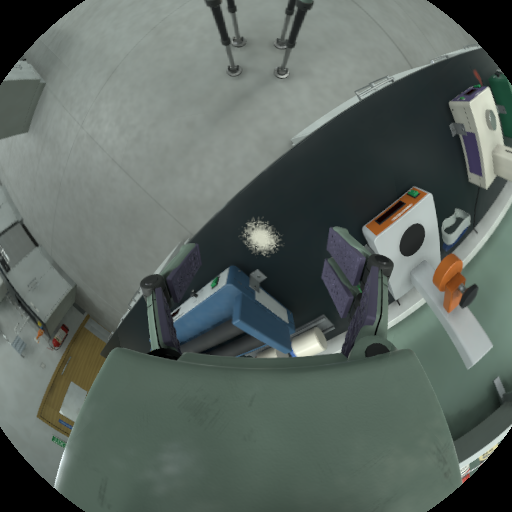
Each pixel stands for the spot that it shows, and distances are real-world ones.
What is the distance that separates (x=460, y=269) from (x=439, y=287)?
73mm

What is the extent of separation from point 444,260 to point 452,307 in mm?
134

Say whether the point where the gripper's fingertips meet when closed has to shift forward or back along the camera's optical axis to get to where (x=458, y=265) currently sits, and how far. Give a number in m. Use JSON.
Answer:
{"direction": "forward", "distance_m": 0.085}

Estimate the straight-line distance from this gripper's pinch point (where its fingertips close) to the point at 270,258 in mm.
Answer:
365

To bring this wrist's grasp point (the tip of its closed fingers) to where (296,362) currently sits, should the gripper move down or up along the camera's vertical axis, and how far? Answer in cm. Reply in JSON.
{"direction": "down", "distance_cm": 2.4}

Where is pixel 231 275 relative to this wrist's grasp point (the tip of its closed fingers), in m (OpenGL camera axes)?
(-0.065, -0.045, -0.323)

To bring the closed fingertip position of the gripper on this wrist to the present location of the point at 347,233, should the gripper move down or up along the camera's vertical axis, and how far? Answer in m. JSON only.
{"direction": "up", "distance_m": 0.018}

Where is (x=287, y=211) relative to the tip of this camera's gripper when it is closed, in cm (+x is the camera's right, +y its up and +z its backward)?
(6.9, 10.7, -29.2)

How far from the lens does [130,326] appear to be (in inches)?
28.00

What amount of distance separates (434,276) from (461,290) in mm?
73

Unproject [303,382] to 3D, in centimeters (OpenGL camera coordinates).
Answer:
(1.0, -2.6, -3.1)

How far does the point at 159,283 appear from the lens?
89 mm

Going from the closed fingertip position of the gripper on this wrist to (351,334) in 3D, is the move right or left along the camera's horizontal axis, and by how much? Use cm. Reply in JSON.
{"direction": "right", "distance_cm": 3.9}

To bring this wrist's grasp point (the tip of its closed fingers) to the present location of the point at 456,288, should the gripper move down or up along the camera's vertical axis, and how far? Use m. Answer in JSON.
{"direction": "down", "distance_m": 0.063}

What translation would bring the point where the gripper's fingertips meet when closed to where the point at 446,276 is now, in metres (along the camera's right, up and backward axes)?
(0.377, -0.038, -0.099)

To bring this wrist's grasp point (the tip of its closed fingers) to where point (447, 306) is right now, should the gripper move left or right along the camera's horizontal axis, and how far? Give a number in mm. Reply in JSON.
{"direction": "right", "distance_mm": 438}

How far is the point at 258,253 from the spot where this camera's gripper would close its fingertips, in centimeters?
35.5

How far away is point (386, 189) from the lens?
37.8 centimetres

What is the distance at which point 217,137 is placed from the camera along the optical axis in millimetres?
1012

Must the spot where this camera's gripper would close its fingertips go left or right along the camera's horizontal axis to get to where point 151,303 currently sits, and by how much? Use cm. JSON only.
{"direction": "left", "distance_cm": 5.7}
